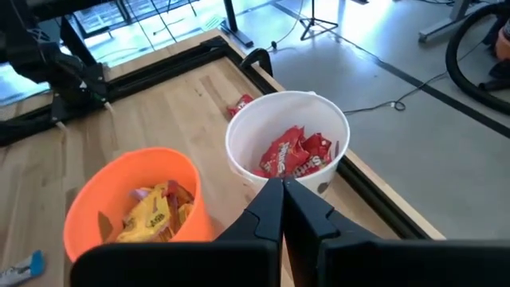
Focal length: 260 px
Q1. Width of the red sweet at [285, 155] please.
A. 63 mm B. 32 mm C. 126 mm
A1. A. 63 mm

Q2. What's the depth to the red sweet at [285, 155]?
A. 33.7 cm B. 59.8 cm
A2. A. 33.7 cm

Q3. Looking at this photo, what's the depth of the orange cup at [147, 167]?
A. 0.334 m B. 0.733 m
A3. A. 0.334 m

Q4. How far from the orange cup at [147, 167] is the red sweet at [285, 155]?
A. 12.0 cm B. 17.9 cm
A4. B. 17.9 cm

